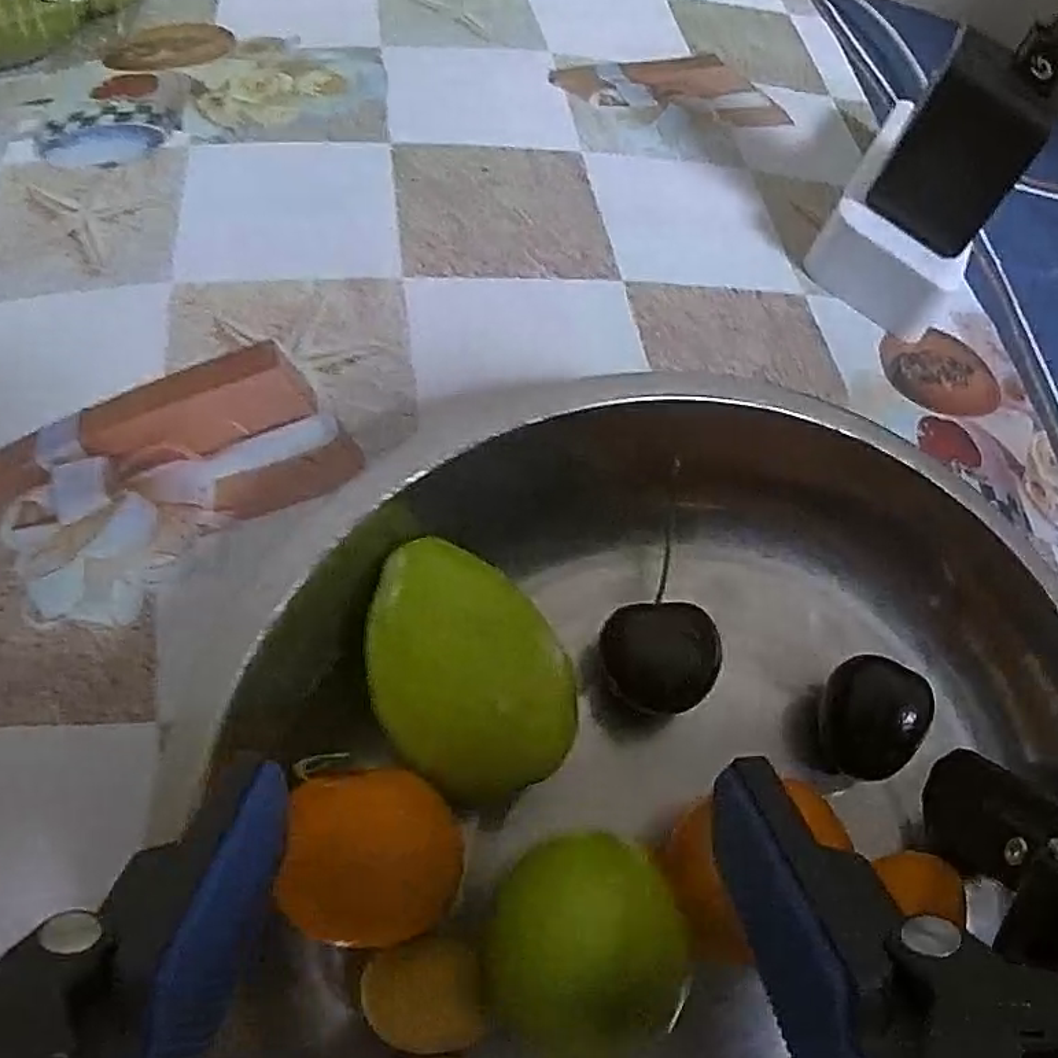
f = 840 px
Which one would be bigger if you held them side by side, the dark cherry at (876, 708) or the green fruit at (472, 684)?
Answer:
The green fruit
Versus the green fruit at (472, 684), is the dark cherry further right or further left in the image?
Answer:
Right
